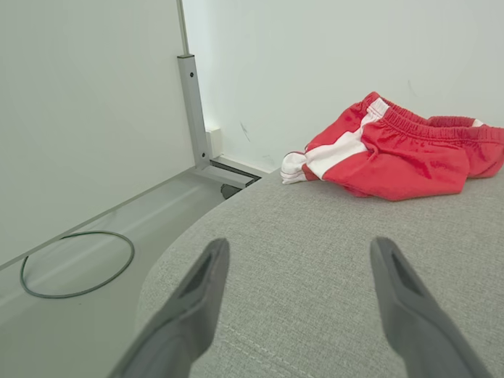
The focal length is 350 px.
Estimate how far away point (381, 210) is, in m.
0.334
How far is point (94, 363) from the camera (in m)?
0.591
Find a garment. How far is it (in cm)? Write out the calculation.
Pixel: (397, 155)
Opposite edges: (317, 135), (501, 166)
Size in the image = sqrt((501 - 317)^2 + (166 - 135)^2) = 187 px
Physical size ≈ 20.3 cm
Distance from the camera = focal length * physical size / size in the image = 350 * 20.3 / 187 = 38.0 cm
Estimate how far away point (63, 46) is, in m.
0.644
